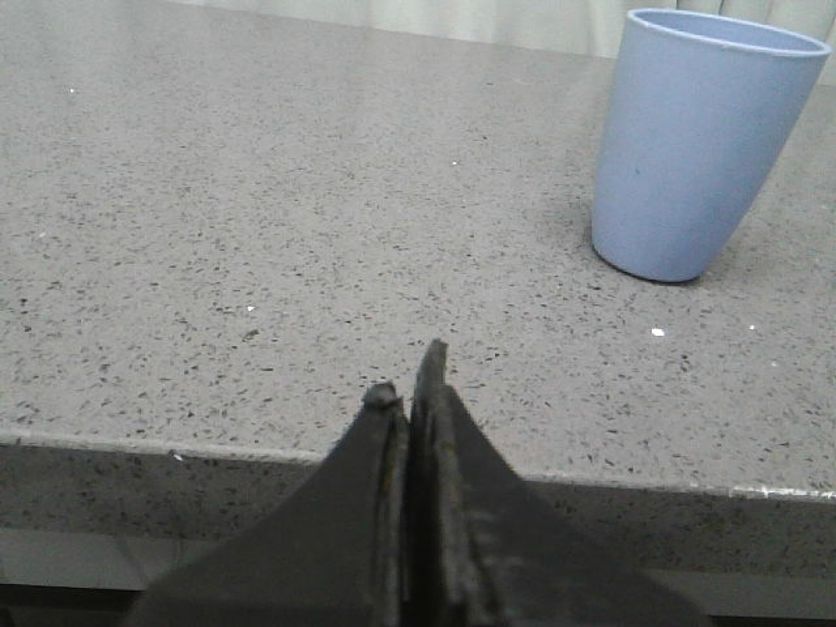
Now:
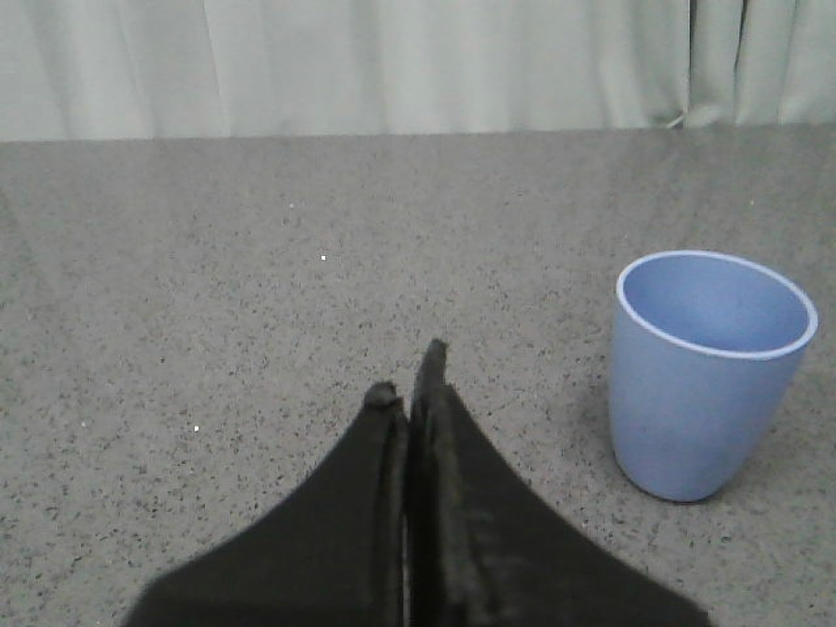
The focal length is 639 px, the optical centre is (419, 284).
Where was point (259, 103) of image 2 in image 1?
out of view
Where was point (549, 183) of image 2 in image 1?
[533, 79]
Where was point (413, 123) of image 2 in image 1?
[398, 22]
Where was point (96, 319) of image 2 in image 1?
[36, 93]
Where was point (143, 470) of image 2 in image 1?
[71, 195]
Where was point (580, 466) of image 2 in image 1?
[555, 249]
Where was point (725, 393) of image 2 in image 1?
[734, 106]
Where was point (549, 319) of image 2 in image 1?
[528, 157]
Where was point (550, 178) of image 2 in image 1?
[534, 76]
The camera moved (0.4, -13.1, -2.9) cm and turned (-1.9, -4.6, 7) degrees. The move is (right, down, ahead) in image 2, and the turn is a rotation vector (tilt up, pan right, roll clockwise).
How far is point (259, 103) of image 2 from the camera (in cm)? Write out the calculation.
Match in image 1: out of view, so can't triangulate
Depth by eye ≈ 72.5 cm
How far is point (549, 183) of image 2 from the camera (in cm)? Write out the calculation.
Match in image 1: (533, 79)
Lens distortion: small
Without the rotation = (533, 79) rotated by (1.9, 4.6, -7) degrees = (560, 36)
Shift in y = 36 - 183 = -147 px
Pixels from centre = 36 - 284 = -248 px
Depth = (focal length * move down - pixels from centre * move ahead) / shift = (639 * (-13.1) - (-248) * (-2.9)) / (-147) = (-8370.9 - 719.2) / (-147) = -9090.1 / (-147) = 61.8 cm
